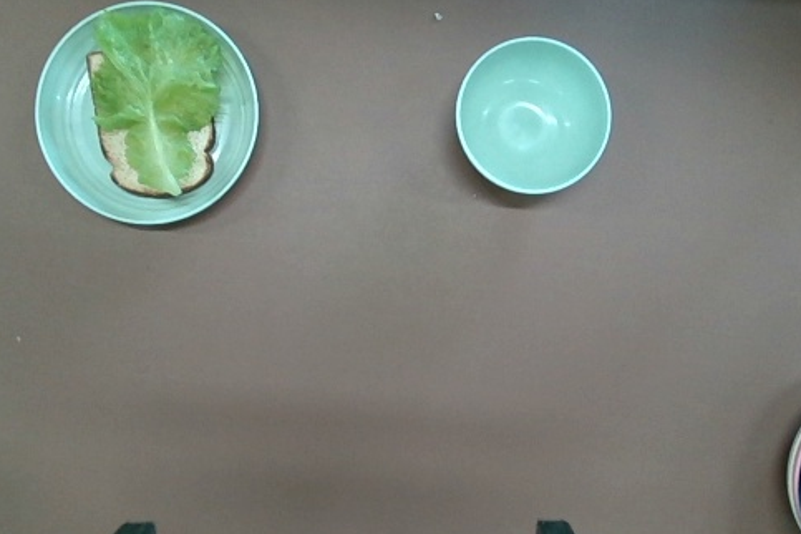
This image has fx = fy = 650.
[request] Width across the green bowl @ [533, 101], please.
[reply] 5.3 inches
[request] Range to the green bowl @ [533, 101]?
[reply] 22.9 inches
